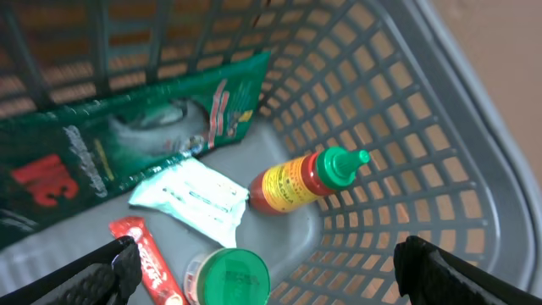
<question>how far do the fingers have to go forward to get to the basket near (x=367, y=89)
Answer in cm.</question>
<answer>about 22 centimeters</answer>
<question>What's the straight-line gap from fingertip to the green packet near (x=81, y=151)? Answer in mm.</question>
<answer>about 194 millimeters</answer>
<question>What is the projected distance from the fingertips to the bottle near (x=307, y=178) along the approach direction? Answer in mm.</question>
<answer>about 164 millimeters</answer>
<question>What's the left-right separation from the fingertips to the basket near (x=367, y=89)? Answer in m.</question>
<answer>right: 0.10 meters</answer>
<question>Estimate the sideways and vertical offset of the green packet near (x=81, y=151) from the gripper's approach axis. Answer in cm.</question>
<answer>left: 15 centimeters and down: 2 centimeters</answer>
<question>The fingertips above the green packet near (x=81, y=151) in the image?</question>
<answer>no</answer>
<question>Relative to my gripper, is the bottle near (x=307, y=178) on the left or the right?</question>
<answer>right</answer>
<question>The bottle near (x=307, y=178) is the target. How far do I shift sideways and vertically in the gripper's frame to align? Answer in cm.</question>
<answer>right: 4 centimeters and down: 7 centimeters</answer>
